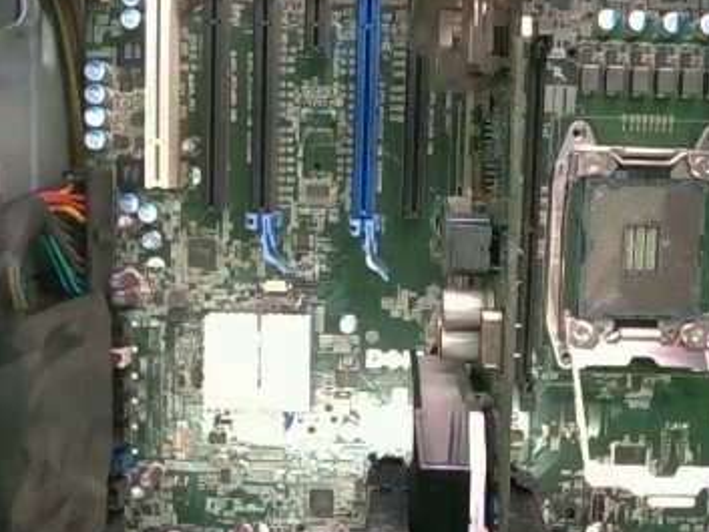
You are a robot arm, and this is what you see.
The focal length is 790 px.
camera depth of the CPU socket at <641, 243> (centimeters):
32.1
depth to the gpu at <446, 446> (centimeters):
12.6
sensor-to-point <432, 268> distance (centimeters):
32.9
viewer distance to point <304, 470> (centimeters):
34.4
